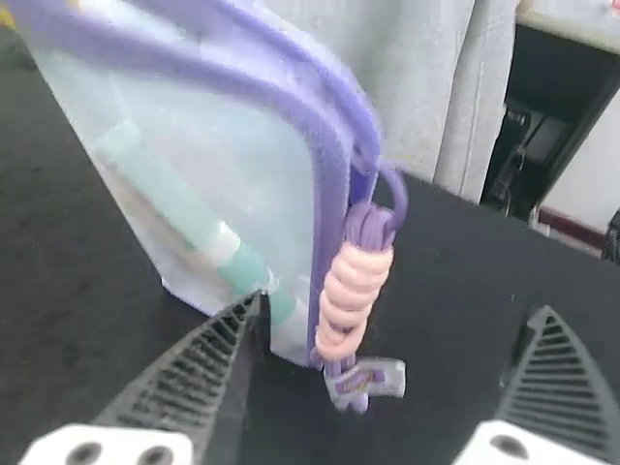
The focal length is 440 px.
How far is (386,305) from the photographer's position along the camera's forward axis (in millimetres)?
311

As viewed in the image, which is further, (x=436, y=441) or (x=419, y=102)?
(x=419, y=102)

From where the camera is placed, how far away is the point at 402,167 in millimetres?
595

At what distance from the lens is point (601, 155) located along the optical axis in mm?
1513

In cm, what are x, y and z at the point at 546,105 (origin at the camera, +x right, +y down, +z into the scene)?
(76.0, -42.3, 145.2)

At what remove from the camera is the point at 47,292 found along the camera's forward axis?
0.282 m

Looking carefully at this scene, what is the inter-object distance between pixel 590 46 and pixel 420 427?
145.4 cm

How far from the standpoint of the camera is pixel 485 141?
0.581 meters

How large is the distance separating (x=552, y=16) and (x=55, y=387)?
61.04 inches

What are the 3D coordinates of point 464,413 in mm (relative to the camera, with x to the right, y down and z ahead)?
(88, 108, 263)

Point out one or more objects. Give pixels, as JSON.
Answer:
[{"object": "pouch", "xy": [213, 165]}]

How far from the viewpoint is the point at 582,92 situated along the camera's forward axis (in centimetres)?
138.4

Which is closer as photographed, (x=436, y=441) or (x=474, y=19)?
(x=436, y=441)

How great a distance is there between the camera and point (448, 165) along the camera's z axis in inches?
23.66

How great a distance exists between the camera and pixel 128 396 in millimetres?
89

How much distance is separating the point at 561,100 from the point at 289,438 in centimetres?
153.7

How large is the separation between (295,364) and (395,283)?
0.101 m

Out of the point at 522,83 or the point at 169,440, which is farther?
the point at 522,83
